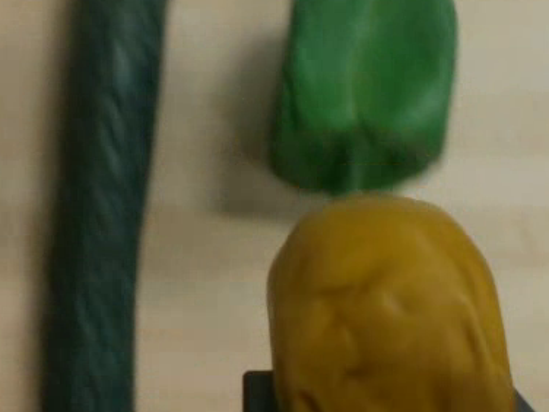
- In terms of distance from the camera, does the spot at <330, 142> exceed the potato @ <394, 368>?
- Yes
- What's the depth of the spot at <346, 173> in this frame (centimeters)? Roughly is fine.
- 33 centimeters, roughly.
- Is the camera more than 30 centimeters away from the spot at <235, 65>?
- Yes
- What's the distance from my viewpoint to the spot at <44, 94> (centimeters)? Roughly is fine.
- Maybe 35 centimeters.
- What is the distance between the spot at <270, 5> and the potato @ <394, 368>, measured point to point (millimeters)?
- Straight line: 261 millimeters.
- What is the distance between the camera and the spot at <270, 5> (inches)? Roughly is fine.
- Estimated at 15 inches.
